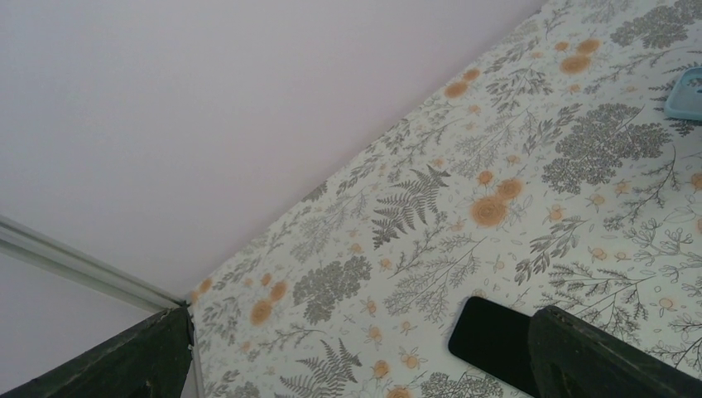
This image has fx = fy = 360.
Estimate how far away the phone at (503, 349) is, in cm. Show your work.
Actual size ≈ 6.9 cm
Endpoints: (491, 374), (521, 313)
Size in the image = √((521 - 491)² + (374 - 313)²) = 68 px
Distance from the camera = focal length × actual size / size in the image = 360 × 6.9 / 68 = 36.5 cm
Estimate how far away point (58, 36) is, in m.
0.393
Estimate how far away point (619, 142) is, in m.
0.435
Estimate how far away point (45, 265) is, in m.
0.494
